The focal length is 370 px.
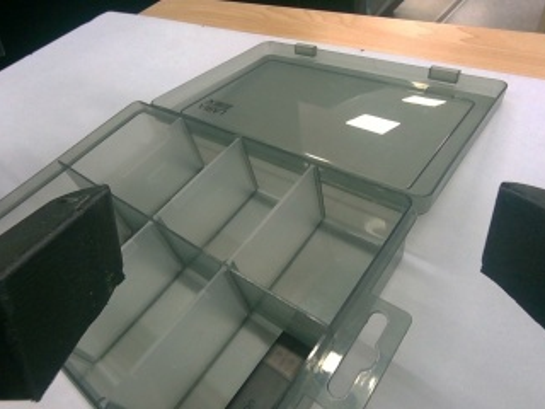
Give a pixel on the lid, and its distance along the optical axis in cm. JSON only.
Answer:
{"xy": [341, 109], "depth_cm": 26.6}

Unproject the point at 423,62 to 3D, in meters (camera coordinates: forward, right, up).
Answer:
(0.288, 0.118, 0.112)

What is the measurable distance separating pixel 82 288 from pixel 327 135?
20.7 cm

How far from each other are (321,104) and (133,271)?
0.18 metres

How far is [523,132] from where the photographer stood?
0.22m

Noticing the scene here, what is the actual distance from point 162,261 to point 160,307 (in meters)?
0.02

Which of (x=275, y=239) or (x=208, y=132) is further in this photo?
(x=208, y=132)

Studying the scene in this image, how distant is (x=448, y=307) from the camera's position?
16.1 centimetres

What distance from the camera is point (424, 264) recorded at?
17.7cm

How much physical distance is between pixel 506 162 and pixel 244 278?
16.5 centimetres

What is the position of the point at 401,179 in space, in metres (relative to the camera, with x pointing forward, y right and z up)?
(0.210, 0.073, 0.014)

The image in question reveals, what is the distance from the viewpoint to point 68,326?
0.203 feet

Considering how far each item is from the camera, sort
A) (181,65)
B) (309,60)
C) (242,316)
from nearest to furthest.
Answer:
(242,316) < (309,60) < (181,65)

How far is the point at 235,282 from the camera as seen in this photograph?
0.15 m

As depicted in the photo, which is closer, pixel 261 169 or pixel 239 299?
pixel 239 299

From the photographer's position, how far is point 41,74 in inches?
16.58

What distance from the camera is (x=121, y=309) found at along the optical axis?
0.580ft

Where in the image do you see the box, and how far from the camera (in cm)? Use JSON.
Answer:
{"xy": [239, 212], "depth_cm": 22.0}

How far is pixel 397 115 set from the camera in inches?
9.84
